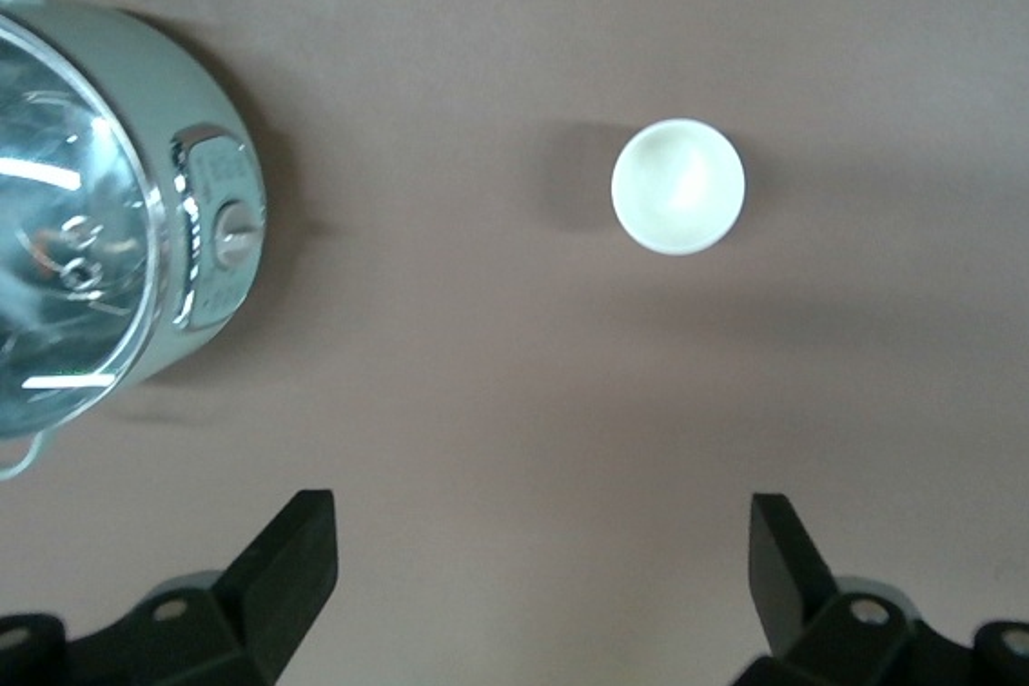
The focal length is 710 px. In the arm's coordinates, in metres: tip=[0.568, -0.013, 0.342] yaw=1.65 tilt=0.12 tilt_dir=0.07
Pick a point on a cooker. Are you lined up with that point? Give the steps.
Cooker: at (182, 222)
Where the gripper would land: (572, 254)
Gap right in the image ≈ -0.206 m
Gap up in the image ≈ 0.044 m
Image right, in the arm's axes = (cos(yaw), sin(yaw)) = (cos(1.65), sin(1.65)) = (-0.079, 0.997)
Image up, in the arm's axes = (-sin(yaw), cos(yaw)) = (-0.997, -0.079)
Move = gap right × image right + gap up × image up = -0.206 × (-0.079, 0.997) + 0.044 × (-0.997, -0.079) = (-0.028, -0.209) m
Goal = tip + move = (0.568, -0.013) + (-0.028, -0.209) = (0.540, -0.222) m
Length of the move = √((-0.028)² + (-0.209)²) = 0.211 m
Lined up (within 0.02 m)? 0.211 ≥ 0.02, so no
